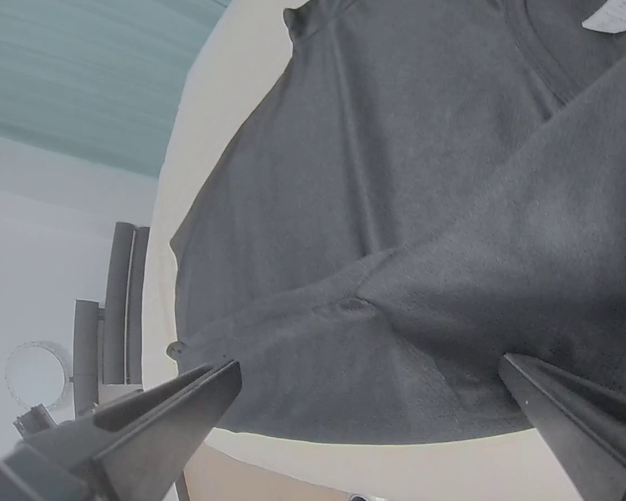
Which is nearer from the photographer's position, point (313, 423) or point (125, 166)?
point (313, 423)

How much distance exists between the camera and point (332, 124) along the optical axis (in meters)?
0.205

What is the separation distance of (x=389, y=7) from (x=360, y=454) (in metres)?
0.318

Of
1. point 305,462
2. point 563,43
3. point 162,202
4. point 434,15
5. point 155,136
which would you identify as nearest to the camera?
point 563,43

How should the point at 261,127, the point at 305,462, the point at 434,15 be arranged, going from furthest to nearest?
the point at 261,127 > the point at 305,462 > the point at 434,15

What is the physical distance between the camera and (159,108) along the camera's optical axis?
1754mm

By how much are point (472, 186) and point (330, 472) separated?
0.202 metres

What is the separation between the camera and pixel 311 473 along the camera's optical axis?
18.7 cm

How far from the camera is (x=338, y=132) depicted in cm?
19.8

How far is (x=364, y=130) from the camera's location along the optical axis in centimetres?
17.7

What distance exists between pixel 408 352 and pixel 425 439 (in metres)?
0.043

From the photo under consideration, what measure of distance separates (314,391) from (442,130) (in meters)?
0.176

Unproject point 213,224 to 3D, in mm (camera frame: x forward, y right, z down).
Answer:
(378, -134, -33)

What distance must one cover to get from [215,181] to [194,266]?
129 mm

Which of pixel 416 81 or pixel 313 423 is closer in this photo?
pixel 416 81

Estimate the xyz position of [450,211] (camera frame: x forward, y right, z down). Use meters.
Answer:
(0.122, 0.064, -0.018)

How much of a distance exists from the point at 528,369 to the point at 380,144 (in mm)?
142

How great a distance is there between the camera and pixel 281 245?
0.768 ft

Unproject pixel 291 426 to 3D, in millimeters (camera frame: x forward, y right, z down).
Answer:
(192, -19, 127)

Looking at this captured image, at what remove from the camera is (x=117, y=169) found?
2.251 meters

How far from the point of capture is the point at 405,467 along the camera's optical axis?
12.9 cm

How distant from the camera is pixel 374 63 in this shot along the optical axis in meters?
0.178

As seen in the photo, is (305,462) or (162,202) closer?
(305,462)
